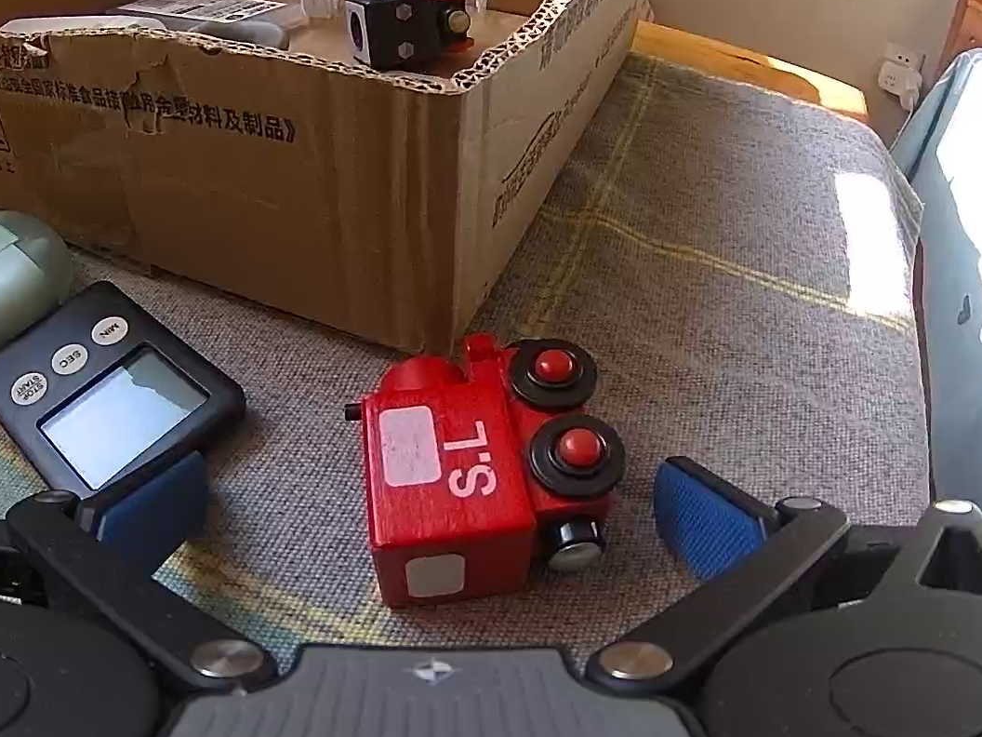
grip width for the red toy train at (489, 467) ... 0.048 metres.
closer to camera (the red toy train at (489, 467) vs the black timer) ... The red toy train.
straight-line distance the red toy train at (489, 467) to the black timer at (101, 396) ... 0.098 metres.
